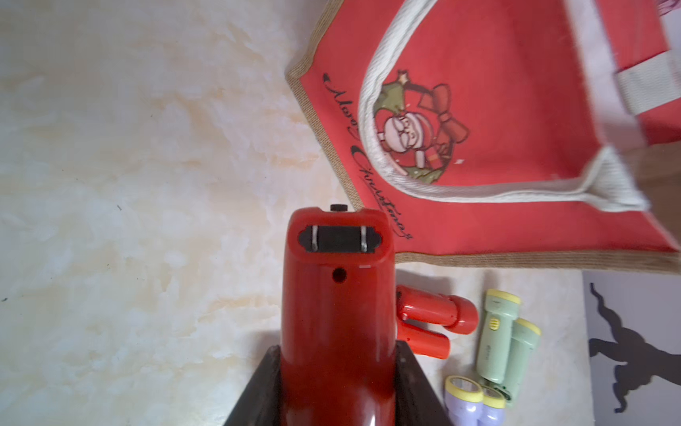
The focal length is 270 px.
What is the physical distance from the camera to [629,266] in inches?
6.03

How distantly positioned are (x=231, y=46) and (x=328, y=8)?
4.77 inches

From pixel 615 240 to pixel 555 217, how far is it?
2.9 centimetres

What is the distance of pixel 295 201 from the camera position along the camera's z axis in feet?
0.964

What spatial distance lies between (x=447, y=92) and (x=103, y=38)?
284 millimetres

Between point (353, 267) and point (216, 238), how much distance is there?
0.219 meters

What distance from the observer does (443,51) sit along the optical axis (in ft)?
0.520

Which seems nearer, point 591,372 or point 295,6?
point 295,6

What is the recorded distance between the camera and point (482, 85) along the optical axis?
0.153 m

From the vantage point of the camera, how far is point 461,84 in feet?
0.530

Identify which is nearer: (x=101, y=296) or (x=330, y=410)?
(x=330, y=410)

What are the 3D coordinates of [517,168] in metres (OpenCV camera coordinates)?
(0.105, -0.025, 0.162)

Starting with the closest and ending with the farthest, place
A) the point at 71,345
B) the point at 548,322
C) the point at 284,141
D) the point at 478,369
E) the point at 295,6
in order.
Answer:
the point at 71,345, the point at 284,141, the point at 295,6, the point at 478,369, the point at 548,322

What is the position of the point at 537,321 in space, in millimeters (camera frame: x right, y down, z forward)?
(373, 192, 516)

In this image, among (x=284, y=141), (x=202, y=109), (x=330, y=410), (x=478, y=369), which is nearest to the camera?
(x=330, y=410)

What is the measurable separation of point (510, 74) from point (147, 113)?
10.90 inches

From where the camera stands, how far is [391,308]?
2.93 inches

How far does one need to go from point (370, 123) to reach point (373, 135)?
0.036ft

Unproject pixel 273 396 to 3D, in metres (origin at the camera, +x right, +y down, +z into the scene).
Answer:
(-0.020, 0.050, 0.078)

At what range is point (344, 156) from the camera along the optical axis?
0.938 feet

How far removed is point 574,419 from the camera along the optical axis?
54.6 cm

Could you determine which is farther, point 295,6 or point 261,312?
point 295,6

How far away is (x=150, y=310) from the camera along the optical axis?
22.1 cm
